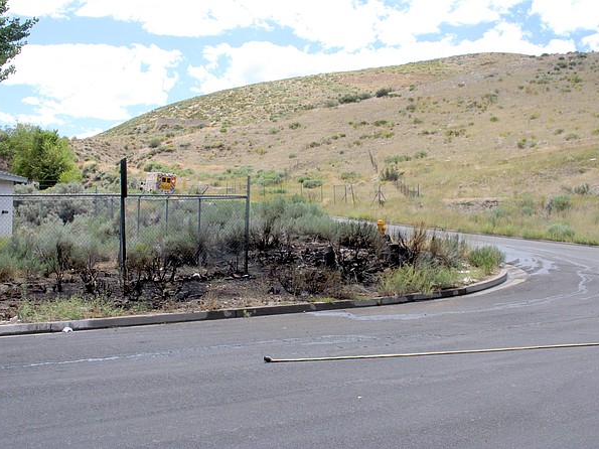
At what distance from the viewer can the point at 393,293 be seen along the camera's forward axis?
545 inches

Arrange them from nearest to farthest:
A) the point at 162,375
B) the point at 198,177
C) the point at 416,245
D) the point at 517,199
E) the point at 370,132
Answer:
the point at 162,375 < the point at 416,245 < the point at 517,199 < the point at 198,177 < the point at 370,132

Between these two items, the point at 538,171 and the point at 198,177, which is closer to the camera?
the point at 538,171

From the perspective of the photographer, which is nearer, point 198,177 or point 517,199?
point 517,199

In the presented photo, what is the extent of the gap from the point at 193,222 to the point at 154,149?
2502 inches

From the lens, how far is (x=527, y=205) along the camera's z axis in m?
38.5

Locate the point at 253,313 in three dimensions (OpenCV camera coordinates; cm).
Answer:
(-83, 159, 1183)

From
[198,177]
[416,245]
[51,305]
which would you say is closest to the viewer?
[51,305]

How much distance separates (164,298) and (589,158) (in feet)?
142

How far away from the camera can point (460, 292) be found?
14.9 metres

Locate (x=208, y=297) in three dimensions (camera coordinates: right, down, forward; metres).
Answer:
(-1.66, 1.34, 12.17)

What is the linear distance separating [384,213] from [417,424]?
3334 centimetres

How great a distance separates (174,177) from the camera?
48087 millimetres

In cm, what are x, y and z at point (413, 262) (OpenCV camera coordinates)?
(275, 91, 1595)

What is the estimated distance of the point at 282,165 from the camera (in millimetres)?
68296

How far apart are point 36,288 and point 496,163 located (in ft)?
150

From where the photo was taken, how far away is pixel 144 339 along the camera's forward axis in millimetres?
9560

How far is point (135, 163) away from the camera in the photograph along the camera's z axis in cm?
7392

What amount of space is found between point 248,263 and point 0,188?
1237 cm

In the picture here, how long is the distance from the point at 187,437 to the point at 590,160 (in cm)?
4754

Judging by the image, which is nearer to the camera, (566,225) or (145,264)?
(145,264)

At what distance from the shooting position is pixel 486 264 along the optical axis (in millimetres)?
17968

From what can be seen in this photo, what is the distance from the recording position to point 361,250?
17799 millimetres
